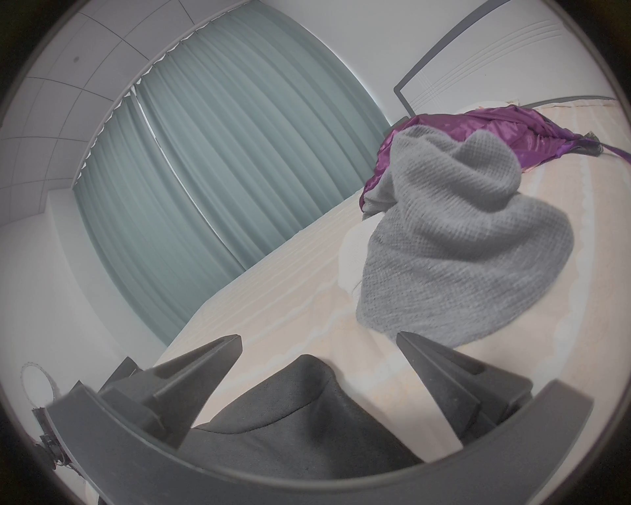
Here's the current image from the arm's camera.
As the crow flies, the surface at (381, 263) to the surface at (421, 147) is 9.0 cm.
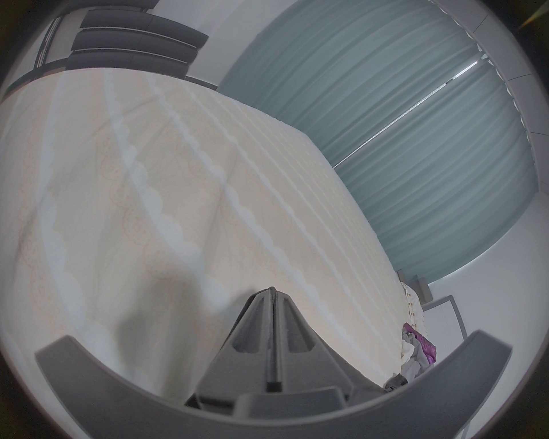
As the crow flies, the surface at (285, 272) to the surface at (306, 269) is 4.0 cm.
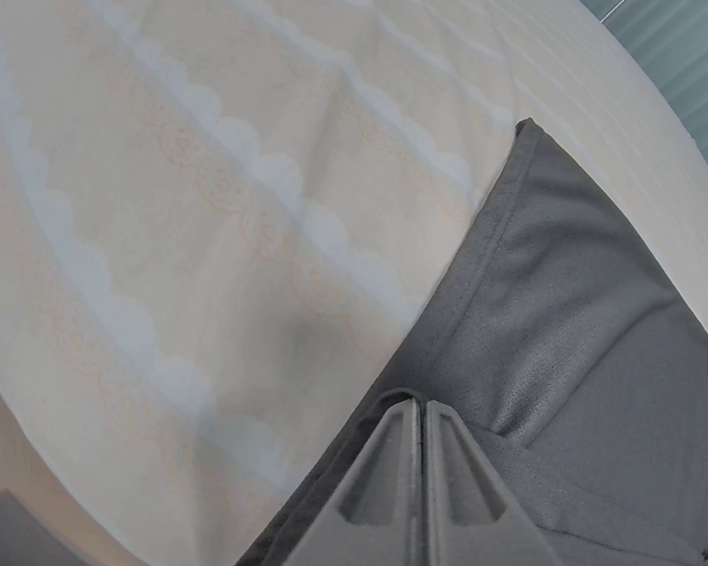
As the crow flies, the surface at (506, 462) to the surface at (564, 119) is 27.8 cm.
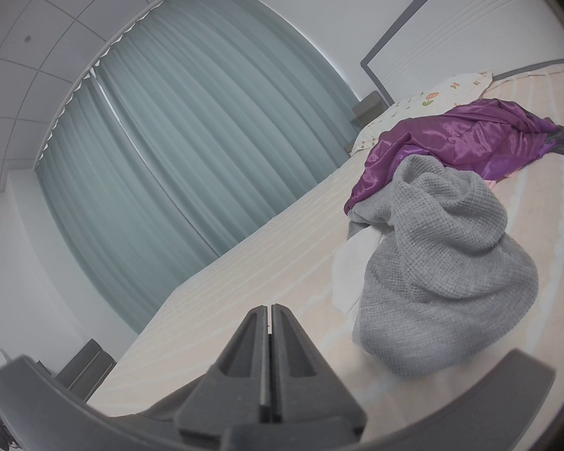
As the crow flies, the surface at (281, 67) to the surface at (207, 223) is 138.1 cm.
